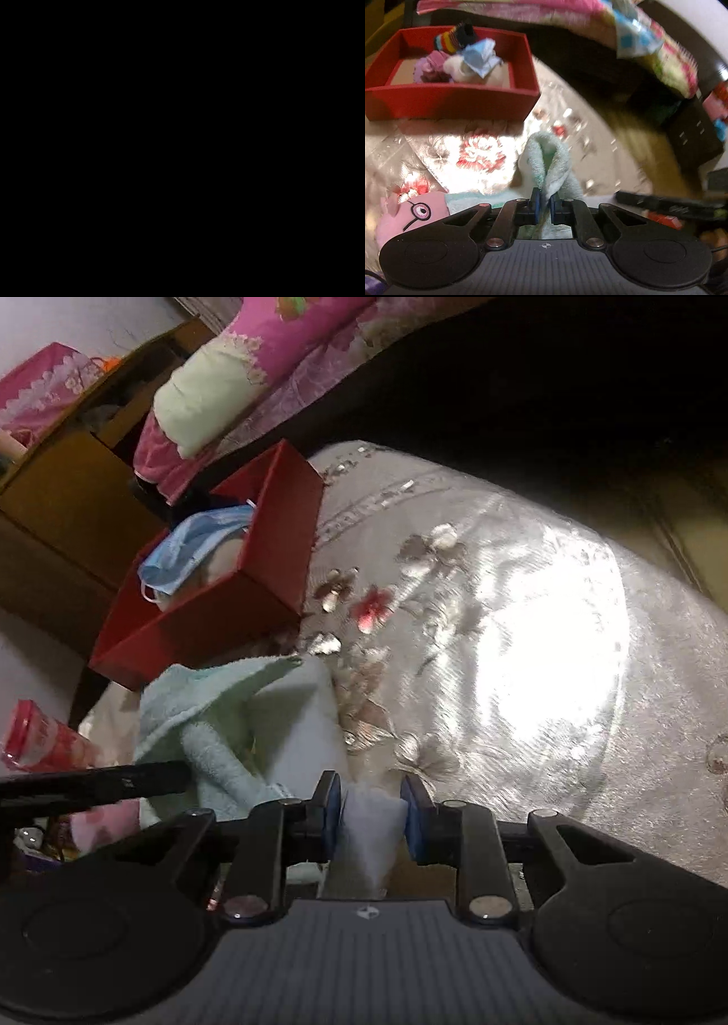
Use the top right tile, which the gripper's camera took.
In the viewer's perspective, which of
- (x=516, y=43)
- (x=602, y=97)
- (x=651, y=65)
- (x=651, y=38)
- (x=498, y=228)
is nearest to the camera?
(x=498, y=228)

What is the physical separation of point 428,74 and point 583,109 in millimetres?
316

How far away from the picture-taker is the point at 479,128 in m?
0.24

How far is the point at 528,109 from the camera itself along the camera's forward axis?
0.25m

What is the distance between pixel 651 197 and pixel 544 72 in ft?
1.10

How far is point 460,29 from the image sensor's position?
19.9 cm

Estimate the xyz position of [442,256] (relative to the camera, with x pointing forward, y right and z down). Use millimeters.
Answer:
(46, -39, 39)

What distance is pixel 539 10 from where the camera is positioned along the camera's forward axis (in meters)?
0.35

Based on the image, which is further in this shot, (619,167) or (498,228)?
(619,167)

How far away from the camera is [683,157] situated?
3.528ft

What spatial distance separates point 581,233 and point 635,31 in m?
0.72

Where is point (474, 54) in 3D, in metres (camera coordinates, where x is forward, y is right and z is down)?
(0.172, -0.090, -0.124)

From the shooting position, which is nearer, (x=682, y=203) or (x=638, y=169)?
(x=682, y=203)

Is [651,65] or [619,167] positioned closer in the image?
[619,167]

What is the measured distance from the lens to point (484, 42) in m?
0.19

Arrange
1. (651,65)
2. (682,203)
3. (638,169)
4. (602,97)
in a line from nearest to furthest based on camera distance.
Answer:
(682,203), (638,169), (651,65), (602,97)

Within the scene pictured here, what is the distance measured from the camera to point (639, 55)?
1.824ft

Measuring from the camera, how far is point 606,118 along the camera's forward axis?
2.865 ft

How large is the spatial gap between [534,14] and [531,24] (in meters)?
0.04

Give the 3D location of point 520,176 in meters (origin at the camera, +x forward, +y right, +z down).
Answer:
(0.233, -0.036, 0.032)

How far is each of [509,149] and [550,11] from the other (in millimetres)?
424

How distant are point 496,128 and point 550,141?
12.1cm

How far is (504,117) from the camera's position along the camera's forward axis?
0.26 m
